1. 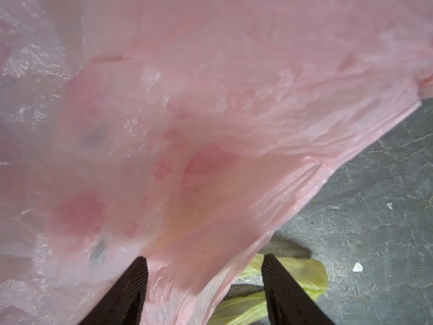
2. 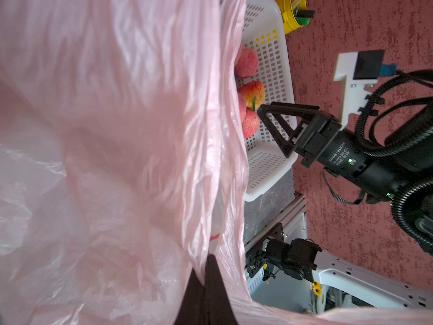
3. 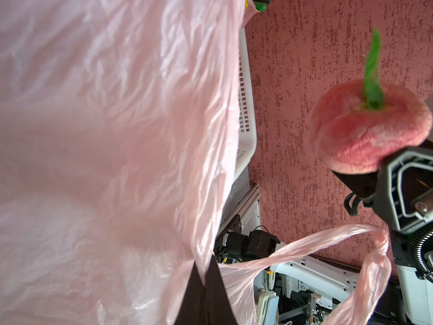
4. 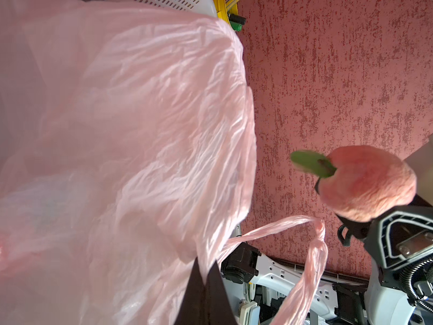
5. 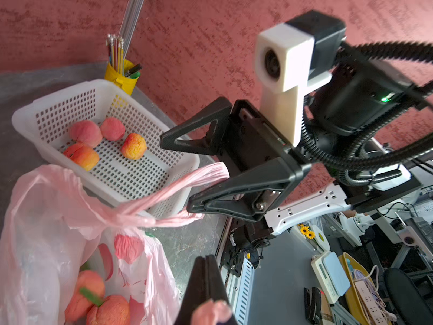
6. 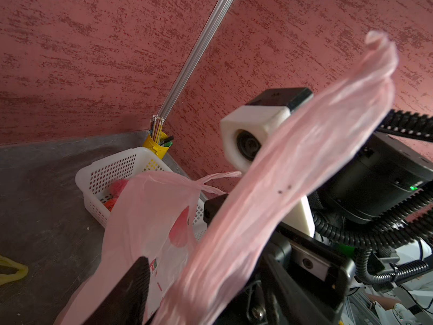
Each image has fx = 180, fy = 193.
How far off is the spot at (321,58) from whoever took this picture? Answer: 0.630 m
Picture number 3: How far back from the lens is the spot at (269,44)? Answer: 0.637 m
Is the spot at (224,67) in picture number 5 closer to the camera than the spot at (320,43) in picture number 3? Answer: nope
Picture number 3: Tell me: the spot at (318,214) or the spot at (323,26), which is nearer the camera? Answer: the spot at (323,26)
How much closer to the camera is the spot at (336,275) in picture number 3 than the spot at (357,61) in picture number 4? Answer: 0.125 m
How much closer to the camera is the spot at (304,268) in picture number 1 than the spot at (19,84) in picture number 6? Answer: 0.213 m
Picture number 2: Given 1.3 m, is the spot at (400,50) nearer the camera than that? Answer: yep
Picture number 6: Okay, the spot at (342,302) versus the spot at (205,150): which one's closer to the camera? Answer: the spot at (342,302)
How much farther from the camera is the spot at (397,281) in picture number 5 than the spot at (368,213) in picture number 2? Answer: 0.472 m
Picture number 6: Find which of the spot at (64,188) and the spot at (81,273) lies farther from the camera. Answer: the spot at (64,188)
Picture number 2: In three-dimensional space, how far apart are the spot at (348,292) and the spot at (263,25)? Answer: 0.586 m
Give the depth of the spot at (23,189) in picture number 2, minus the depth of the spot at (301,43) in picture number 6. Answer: -0.524 m
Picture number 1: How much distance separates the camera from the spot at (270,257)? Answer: 0.091 m
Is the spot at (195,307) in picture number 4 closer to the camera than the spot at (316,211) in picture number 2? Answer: yep
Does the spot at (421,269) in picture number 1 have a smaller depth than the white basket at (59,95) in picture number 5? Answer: yep
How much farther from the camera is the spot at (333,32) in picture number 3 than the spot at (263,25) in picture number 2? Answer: 0.119 m
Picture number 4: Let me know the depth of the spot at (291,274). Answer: 0.482 m
